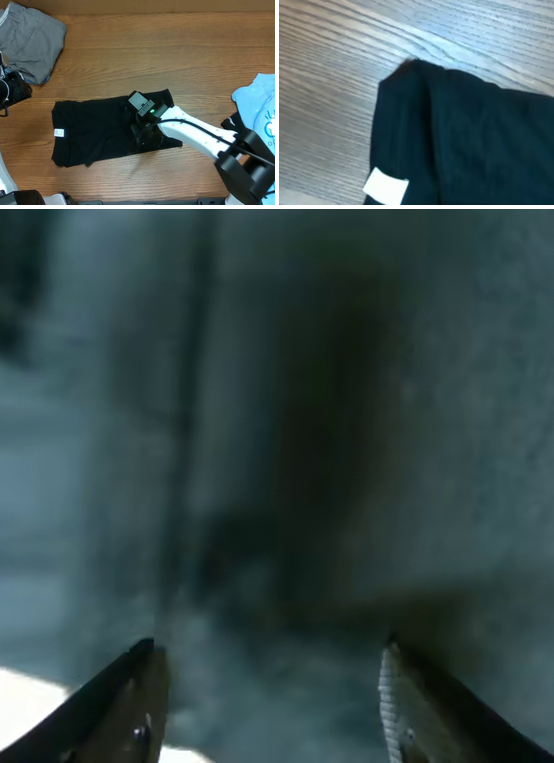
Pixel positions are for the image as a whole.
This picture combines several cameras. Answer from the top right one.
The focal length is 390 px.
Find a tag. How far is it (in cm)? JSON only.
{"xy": [387, 188], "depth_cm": 33.2}
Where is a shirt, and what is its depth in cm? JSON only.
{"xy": [553, 179], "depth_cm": 35.6}
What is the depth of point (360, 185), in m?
0.330
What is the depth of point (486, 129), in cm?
33.5
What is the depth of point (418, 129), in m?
0.330
